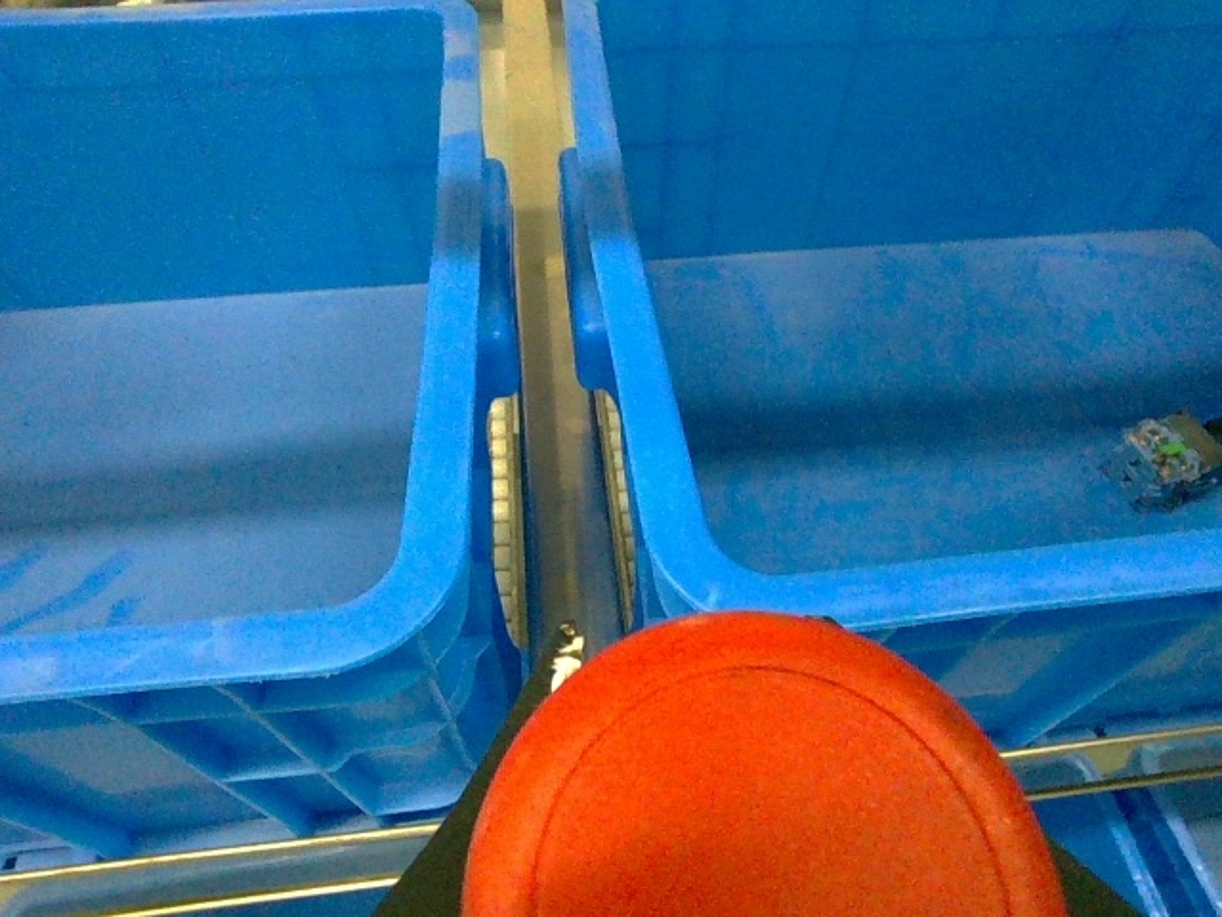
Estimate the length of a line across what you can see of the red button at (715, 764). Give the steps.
True size ≈ 4.2 cm
Edge pixels: (499, 764), (1005, 764)
Size in pixels = 1005 - 499 = 506 px
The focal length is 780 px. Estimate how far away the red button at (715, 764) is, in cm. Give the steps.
Depth = focal length · true size / size in pixels = 780 · 4.2 / 506 = 6.5 cm
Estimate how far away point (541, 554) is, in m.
0.347
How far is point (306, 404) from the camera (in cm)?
40.2
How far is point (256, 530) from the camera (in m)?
0.362
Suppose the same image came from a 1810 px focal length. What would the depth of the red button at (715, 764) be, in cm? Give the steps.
Depth = focal length · true size / size in pixels = 1810 · 4.2 / 506 = 15.0 cm
